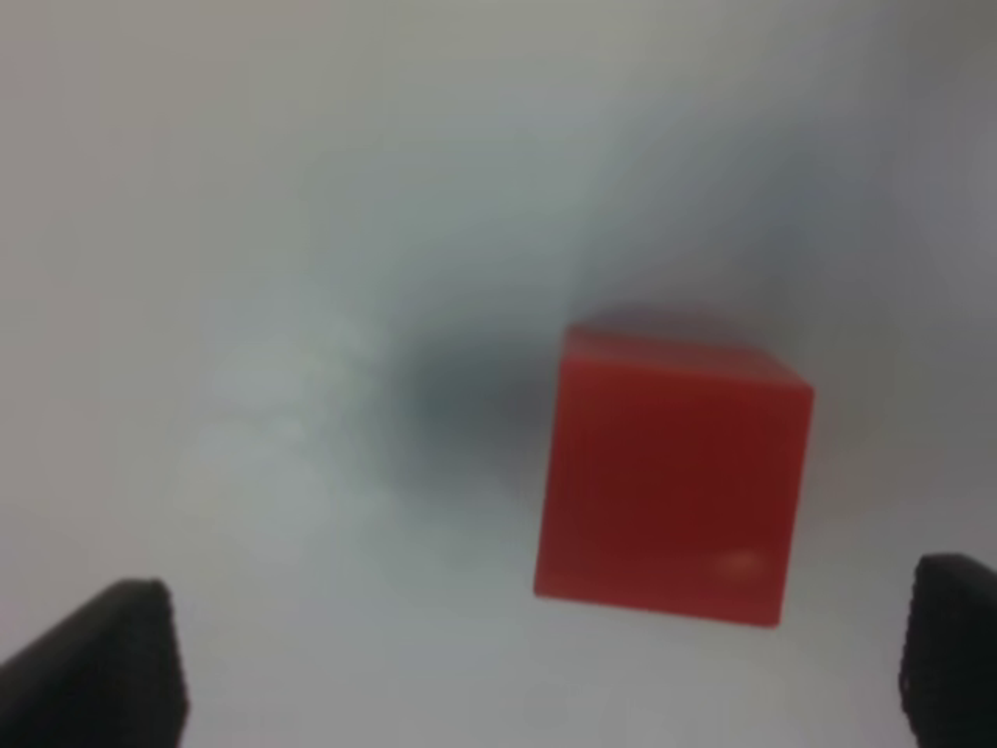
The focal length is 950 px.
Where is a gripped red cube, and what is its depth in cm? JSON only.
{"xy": [676, 455], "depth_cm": 14.3}
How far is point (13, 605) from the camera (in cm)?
19.3
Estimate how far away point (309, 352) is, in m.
0.184
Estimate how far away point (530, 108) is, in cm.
17.6
